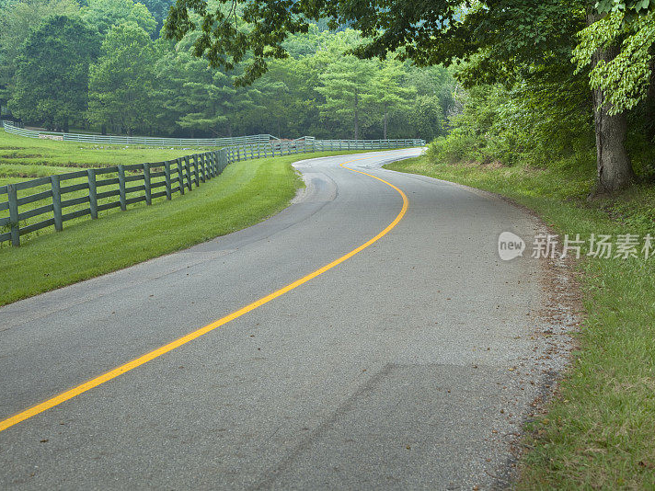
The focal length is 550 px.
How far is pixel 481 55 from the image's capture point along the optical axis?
18658 millimetres

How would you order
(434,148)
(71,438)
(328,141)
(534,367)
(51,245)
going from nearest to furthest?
(71,438)
(534,367)
(51,245)
(434,148)
(328,141)

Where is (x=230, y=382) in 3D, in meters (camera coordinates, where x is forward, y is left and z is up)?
(4.56, 0.80, -1.13)

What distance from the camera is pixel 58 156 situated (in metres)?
40.8

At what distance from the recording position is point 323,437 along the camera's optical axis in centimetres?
367

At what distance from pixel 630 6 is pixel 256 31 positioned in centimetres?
1473

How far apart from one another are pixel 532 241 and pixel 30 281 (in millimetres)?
8715

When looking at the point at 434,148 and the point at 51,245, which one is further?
the point at 434,148

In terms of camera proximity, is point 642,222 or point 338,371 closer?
point 338,371

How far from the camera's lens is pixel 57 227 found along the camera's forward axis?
539 inches

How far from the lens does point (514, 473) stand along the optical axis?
3228 mm

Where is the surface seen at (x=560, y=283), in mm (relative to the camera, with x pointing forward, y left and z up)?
(7370, -3129, -512)

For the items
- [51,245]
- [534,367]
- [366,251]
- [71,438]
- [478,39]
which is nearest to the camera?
[71,438]

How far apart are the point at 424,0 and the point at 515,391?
12.8 metres

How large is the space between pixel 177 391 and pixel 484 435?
2.37 meters

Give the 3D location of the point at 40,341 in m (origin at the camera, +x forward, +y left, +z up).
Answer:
(5.72, 2.95, -0.99)

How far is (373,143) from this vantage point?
69123 millimetres

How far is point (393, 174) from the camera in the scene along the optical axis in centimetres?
3150

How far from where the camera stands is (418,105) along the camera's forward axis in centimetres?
7629

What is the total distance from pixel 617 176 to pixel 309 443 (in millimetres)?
12620

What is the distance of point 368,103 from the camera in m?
72.5

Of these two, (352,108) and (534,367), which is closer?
(534,367)

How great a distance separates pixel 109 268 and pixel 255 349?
16.5 ft
